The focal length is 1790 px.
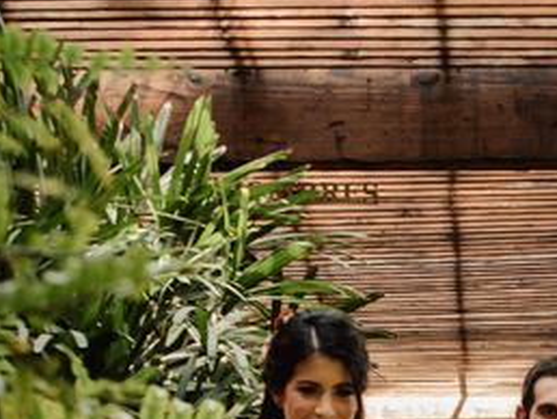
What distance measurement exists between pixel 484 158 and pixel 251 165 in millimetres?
1270

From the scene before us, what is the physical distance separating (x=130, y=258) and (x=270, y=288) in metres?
3.24

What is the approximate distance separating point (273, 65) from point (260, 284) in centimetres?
127

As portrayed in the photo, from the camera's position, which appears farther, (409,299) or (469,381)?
(469,381)

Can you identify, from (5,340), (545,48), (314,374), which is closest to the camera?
(5,340)

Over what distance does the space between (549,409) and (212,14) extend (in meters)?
1.84

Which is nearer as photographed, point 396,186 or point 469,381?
point 396,186

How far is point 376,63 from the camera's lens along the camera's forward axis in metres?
5.60

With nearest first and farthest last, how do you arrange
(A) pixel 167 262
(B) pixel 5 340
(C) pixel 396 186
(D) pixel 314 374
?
(B) pixel 5 340 → (A) pixel 167 262 → (D) pixel 314 374 → (C) pixel 396 186

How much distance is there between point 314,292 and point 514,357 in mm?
4566

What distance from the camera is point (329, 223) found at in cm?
708

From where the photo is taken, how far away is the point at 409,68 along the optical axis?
18.4 ft

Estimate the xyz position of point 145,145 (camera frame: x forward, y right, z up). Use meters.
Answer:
(4.38, -0.32, 0.15)

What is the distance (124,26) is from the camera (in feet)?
17.6

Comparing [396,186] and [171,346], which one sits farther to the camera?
[396,186]

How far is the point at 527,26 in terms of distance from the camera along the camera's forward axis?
5.19 metres

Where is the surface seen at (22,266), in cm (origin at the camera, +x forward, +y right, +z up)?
(124, -17, -4)

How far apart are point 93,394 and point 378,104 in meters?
4.27

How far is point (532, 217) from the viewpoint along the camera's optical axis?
22.6 ft

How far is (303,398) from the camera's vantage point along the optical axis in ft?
11.5

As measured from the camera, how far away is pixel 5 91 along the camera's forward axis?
13.5 ft

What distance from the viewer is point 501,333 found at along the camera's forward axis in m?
8.54

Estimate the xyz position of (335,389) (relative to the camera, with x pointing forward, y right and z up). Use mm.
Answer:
(3504, 112, -352)
